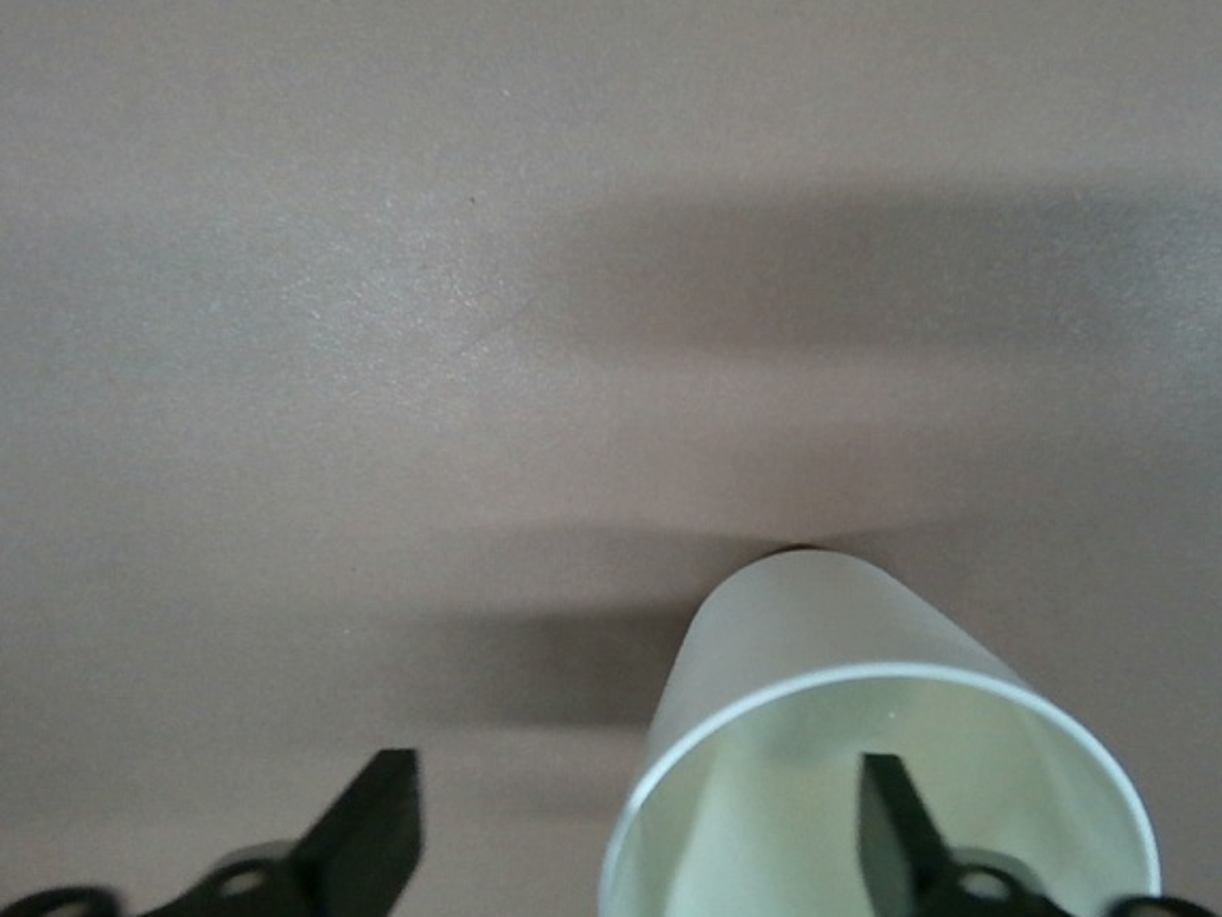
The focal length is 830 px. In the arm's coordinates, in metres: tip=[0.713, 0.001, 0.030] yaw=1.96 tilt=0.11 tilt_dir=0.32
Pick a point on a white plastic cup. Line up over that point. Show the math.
White plastic cup: at (815, 663)
Spot straight below the gripper: (638, 805)
Offset right in the picture ≈ 0.029 m
Offset up in the picture ≈ 0.049 m
Picture right, in the arm's axes = (cos(yaw), sin(yaw)) = (cos(1.96), sin(1.96)) = (-0.379, 0.925)
Picture up, in the arm's axes = (-sin(yaw), cos(yaw)) = (-0.925, -0.379)
Move = offset right · picture right + offset up · picture up = 0.029 · (-0.379, 0.925) + 0.049 · (-0.925, -0.379) = (-0.056, 0.008) m
Goal = tip + move = (0.713, 0.001) + (-0.056, 0.008) = (0.657, 0.009) m
Length of the move = √((-0.056)² + 0.008²) = 0.057 m
Lined up before moving (within 0.02 m)? 0.057 ≥ 0.02, so no
